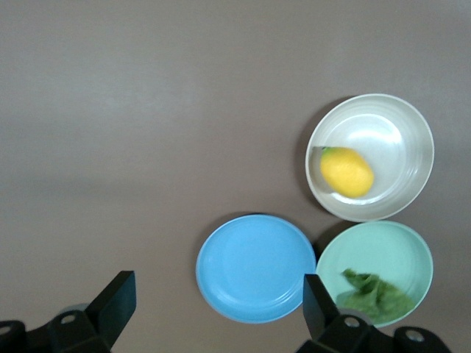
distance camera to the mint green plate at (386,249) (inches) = 19.1
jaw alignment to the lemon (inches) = right by 6.5 / up by 2.0
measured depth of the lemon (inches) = 15.9
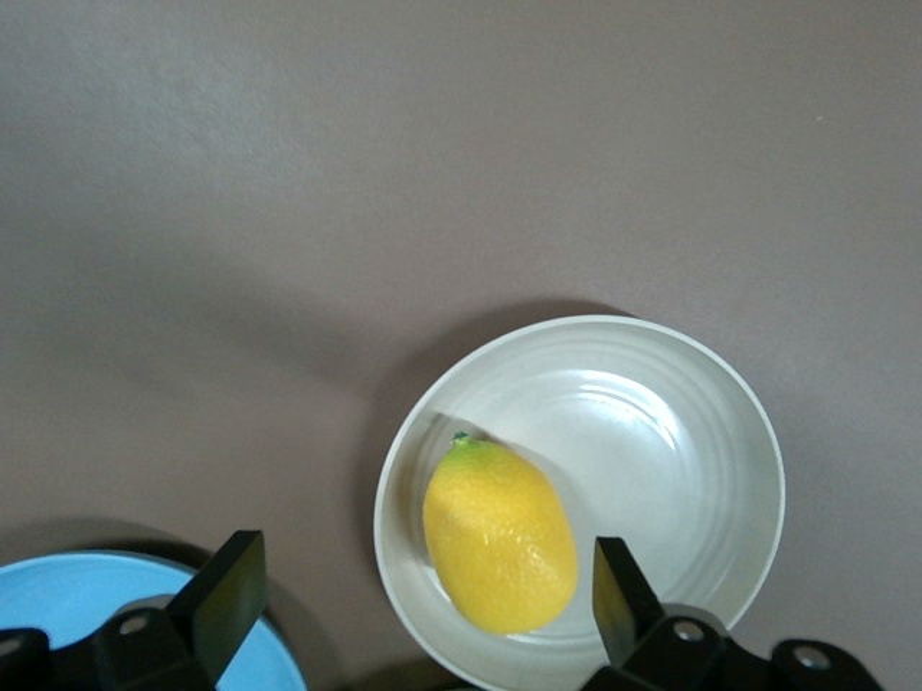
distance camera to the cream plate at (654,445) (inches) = 11.0
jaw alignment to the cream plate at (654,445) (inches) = right by 4.1 / up by 0.2
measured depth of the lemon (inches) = 8.8
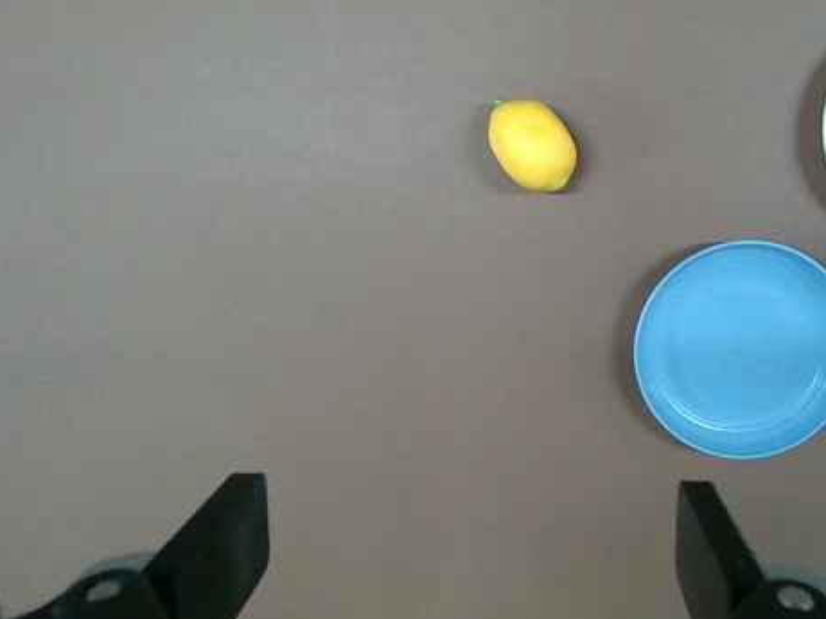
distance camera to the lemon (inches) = 22.3
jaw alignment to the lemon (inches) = right by 0.9 / up by 4.4
